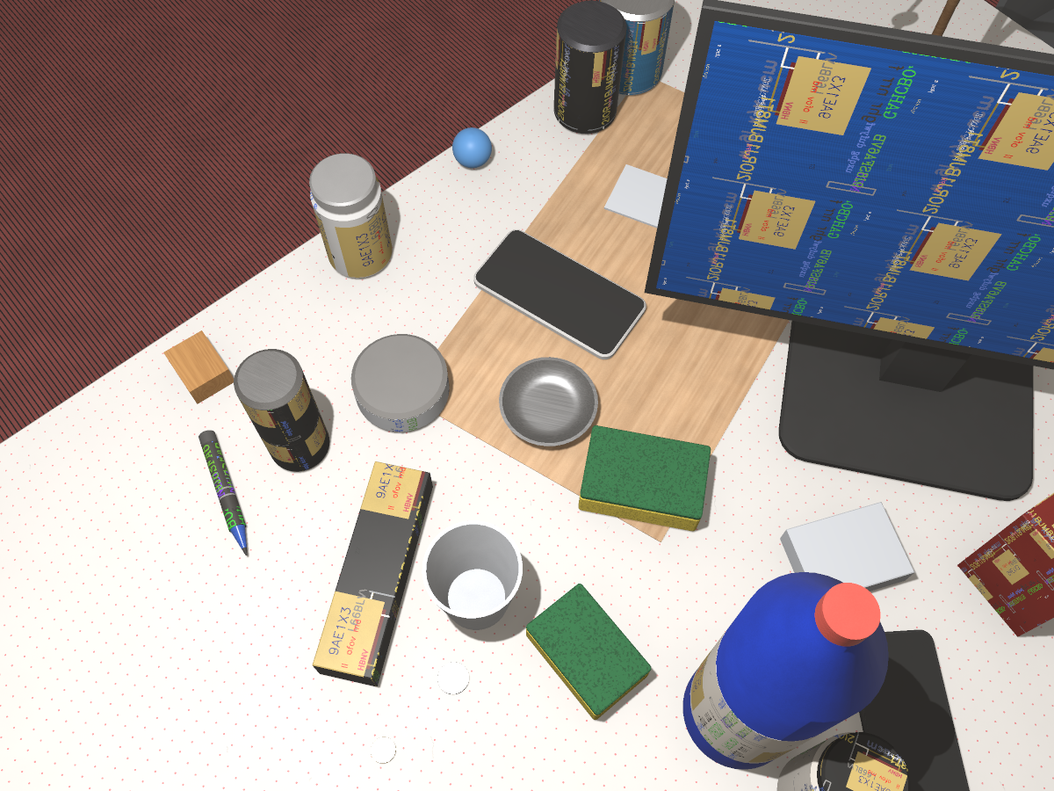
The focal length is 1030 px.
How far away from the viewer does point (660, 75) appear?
3.567ft

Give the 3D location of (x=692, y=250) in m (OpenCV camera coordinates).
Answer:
(0.129, -0.113, 0.803)

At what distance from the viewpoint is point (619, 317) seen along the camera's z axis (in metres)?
0.96

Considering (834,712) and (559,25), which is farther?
(559,25)

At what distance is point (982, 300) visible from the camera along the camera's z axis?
2.555 feet

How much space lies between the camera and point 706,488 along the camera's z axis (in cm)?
89.7

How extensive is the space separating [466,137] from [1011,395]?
56.5 cm

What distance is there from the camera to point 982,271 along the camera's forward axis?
2.455 ft

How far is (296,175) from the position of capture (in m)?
1.93

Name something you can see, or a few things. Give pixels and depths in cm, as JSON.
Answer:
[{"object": "jar", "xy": [350, 214], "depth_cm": 90.1}]

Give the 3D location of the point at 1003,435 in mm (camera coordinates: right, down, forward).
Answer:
(421, 35, 909)

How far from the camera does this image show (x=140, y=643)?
83.5cm

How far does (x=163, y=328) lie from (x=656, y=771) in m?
1.29

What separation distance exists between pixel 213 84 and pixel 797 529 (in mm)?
1613

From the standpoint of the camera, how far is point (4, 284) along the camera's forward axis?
5.968 ft

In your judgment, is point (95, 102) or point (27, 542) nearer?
point (27, 542)

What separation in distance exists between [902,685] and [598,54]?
61.4 centimetres

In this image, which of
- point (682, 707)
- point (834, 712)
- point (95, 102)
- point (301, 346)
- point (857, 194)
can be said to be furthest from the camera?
point (95, 102)
